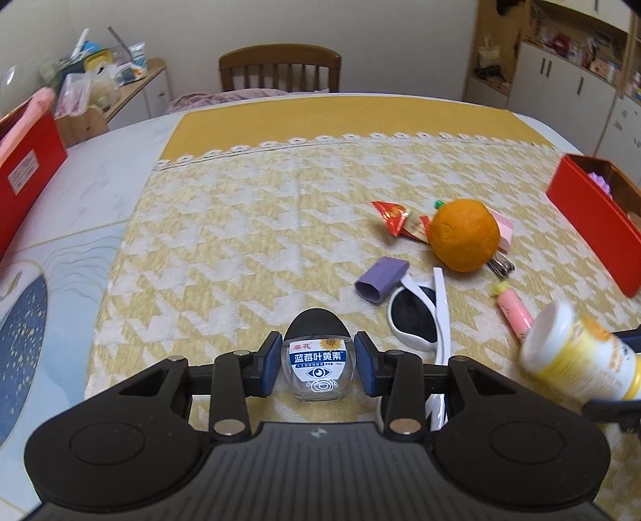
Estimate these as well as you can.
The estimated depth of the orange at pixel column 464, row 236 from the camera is 7.2 inches.
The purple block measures 0.8 inches across.
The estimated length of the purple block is 1.4 inches.
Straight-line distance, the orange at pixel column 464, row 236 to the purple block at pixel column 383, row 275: 2.4 inches.
